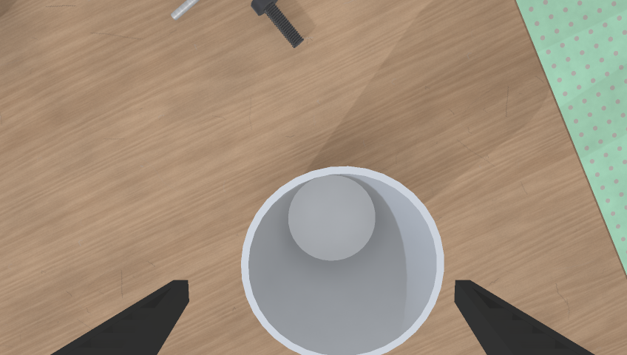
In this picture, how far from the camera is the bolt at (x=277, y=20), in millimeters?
266mm
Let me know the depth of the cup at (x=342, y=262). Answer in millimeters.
286mm
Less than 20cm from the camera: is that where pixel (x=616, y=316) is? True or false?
False
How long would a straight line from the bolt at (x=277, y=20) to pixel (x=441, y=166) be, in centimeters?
12.8cm
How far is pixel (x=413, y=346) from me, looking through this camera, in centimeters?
30.4cm
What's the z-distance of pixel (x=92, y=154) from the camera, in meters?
0.285m
